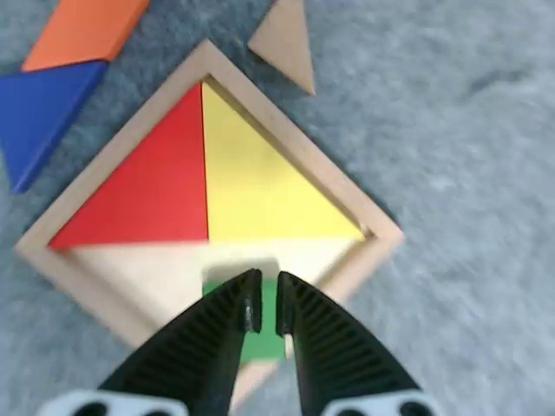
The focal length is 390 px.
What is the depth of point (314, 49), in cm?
17.0
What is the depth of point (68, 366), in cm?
18.5
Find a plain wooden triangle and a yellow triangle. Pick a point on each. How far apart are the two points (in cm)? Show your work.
Plain wooden triangle: pixel (280, 39), depth ≈ 16.4 cm
Yellow triangle: pixel (258, 197), depth ≈ 17.1 cm
Difference in the image plane ≈ 6.6 cm
Depth difference = 17.1 - 16.4 = 0.7 cm
Total distance = √(difference in the image plane² + depth difference²) = √(6.6² + 0.7²) = 6.6 cm
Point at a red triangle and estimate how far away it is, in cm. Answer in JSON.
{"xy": [151, 199], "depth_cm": 16.8}
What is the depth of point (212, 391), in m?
0.08
